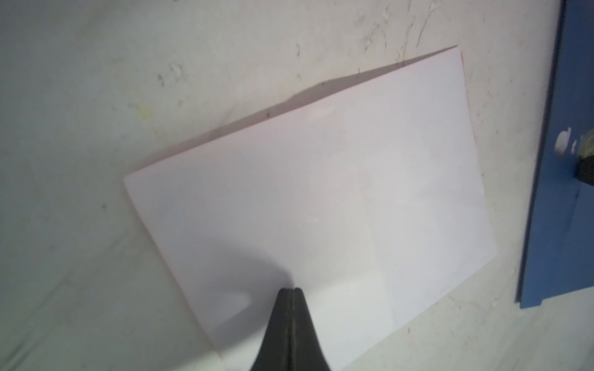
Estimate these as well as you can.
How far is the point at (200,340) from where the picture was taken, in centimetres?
9.0 cm

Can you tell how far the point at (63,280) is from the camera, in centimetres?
7.3 cm

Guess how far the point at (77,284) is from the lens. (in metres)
0.074 m

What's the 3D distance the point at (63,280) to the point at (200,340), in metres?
0.054 m

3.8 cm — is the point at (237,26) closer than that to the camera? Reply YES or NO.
NO

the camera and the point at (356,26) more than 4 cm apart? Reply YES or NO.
YES

